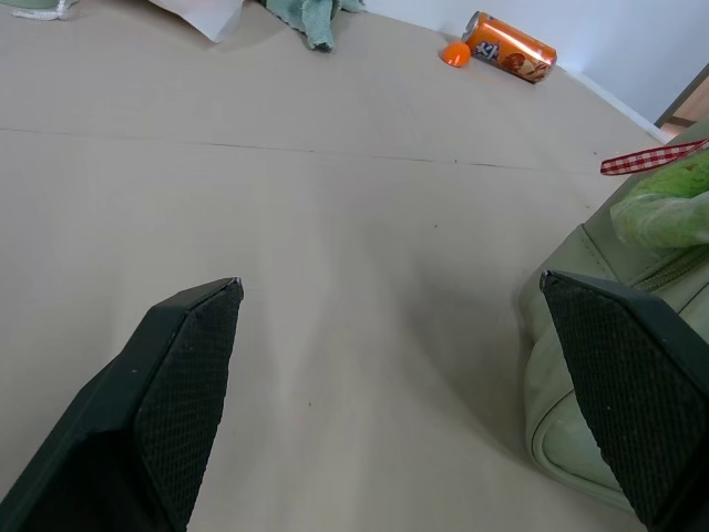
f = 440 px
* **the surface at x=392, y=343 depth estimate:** 0.214 metres
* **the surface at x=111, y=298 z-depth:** 0.177 metres
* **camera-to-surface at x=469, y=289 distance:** 0.263 metres
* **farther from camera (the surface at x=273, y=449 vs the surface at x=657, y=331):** the surface at x=273, y=449
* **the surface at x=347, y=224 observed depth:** 0.266 metres
